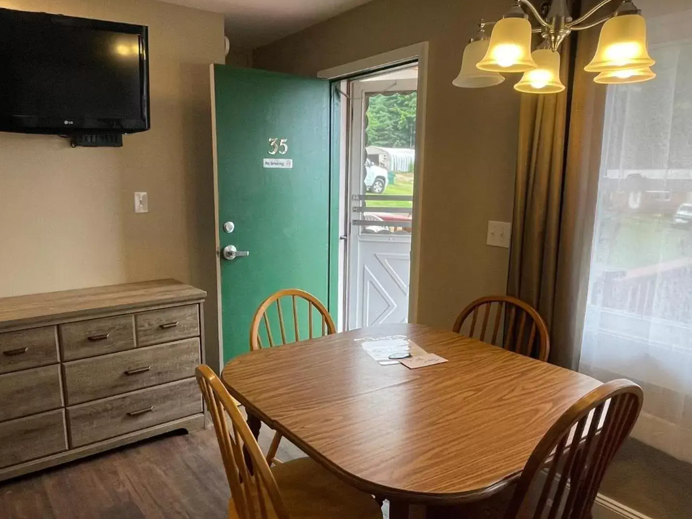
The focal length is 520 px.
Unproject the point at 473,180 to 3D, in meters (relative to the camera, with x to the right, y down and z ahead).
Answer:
(0.61, -0.38, 2.59)

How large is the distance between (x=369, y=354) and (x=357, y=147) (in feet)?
7.30

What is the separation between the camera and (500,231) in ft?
8.13

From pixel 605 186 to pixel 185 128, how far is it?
2.26 metres

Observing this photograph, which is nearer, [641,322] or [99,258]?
[641,322]

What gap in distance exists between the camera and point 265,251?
3.29 meters

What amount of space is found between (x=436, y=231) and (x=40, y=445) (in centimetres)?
220

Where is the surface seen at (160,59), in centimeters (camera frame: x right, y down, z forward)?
(-107, -115, 297)

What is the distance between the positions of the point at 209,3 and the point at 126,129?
0.94 metres

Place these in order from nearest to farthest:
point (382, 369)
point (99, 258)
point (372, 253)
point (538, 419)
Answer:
point (538, 419)
point (382, 369)
point (99, 258)
point (372, 253)

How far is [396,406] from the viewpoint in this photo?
4.94 ft

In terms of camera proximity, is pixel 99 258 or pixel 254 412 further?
pixel 99 258

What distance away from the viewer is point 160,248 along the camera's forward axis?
10.1 ft

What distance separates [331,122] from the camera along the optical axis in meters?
3.52

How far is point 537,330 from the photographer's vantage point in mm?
2093

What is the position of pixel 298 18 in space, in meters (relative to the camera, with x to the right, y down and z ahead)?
(-0.31, -1.51, 3.34)

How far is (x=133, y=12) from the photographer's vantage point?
2843 millimetres

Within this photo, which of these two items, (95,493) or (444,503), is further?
(95,493)

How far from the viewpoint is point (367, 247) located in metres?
3.99

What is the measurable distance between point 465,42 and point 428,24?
28 centimetres

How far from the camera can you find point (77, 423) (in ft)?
7.87

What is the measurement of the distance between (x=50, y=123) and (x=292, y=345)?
1574 mm

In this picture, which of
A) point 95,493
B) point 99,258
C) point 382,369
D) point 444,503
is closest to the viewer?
point 444,503
